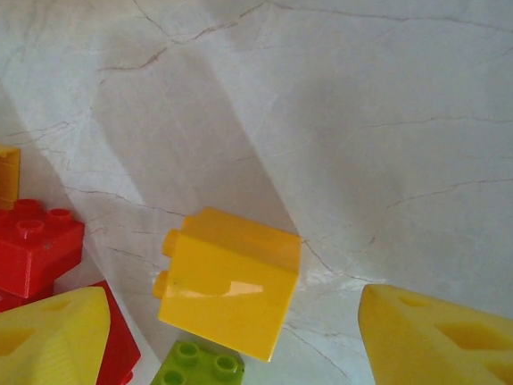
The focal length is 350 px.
[INFO] gripper opening for the yellow brick: 4 cm
[INFO] estimated 3D distance, the yellow brick at (x=227, y=282) to the red bricks at (x=21, y=246): 7 cm
[INFO] the red bricks camera range: 12 cm
[INFO] the yellow brick camera distance: 11 cm
